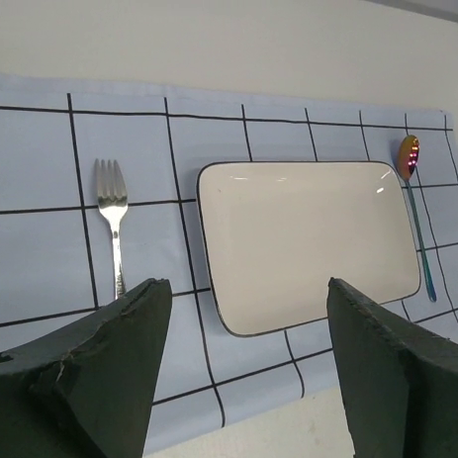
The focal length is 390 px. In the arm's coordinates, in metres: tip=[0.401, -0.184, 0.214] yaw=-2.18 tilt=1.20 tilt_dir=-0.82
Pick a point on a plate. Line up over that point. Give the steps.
Plate: pixel (289, 227)
Where the gripper would land: (137, 319)
Error right in the picture: about 0.139 m
Error up in the picture: about 0.096 m
Picture right, in the arm's axes = (cos(yaw), sin(yaw)) = (cos(-2.18), sin(-2.18)) = (-0.572, -0.820)
Picture up, in the arm's axes = (-sin(yaw), cos(yaw)) = (0.820, -0.572)
Move = error right * picture right + error up * picture up = 0.139 * (-0.572, -0.820) + 0.096 * (0.820, -0.572) = (-0.001, -0.169) m
Goal = tip + move = (0.401, -0.184) + (-0.001, -0.169) = (0.400, -0.353) m
Distance to move = sqrt((-0.001)^2 + (-0.169)^2) = 0.169 m
Lined up before the move (within 0.02 m)? 0.169 >= 0.02, so no
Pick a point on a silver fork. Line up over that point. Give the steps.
Silver fork: pixel (111, 185)
Where the gripper would land: (137, 319)
Error right in the picture: about -0.033 m
Error up in the picture: about 0.108 m
Picture right, in the arm's axes = (cos(yaw), sin(yaw)) = (cos(-2.18), sin(-2.18)) = (-0.572, -0.820)
Picture up, in the arm's axes = (-sin(yaw), cos(yaw)) = (0.820, -0.572)
Move = error right * picture right + error up * picture up = -0.033 * (-0.572, -0.820) + 0.108 * (0.820, -0.572) = (0.107, -0.035) m
Goal = tip + move = (0.401, -0.184) + (0.107, -0.035) = (0.508, -0.219) m
Distance to move = sqrt(0.107^2 + (-0.035)^2) = 0.113 m
Lined up before the move (within 0.02 m)? 0.113 >= 0.02, so no
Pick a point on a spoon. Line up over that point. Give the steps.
Spoon: pixel (410, 147)
Where the gripper would land: (137, 319)
Error right in the picture: about 0.306 m
Error up in the picture: about 0.217 m
Picture right, in the arm's axes = (cos(yaw), sin(yaw)) = (cos(-2.18), sin(-2.18)) = (-0.572, -0.820)
Picture up, in the arm's axes = (-sin(yaw), cos(yaw)) = (0.820, -0.572)
Move = error right * picture right + error up * picture up = 0.306 * (-0.572, -0.820) + 0.217 * (0.820, -0.572) = (0.003, -0.375) m
Goal = tip + move = (0.401, -0.184) + (0.003, -0.375) = (0.404, -0.559) m
Distance to move = sqrt(0.003^2 + (-0.375)^2) = 0.375 m
Lined up before the move (within 0.02 m)? 0.375 >= 0.02, so no
